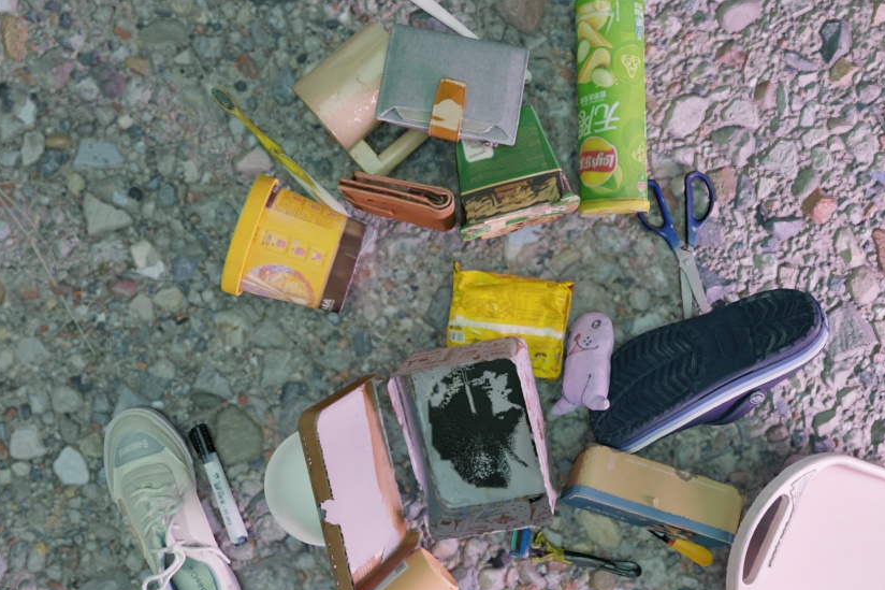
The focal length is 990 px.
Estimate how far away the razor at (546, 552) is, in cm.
101.9
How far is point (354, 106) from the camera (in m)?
0.925
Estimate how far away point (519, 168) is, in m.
0.904
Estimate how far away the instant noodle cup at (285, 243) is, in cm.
95.5
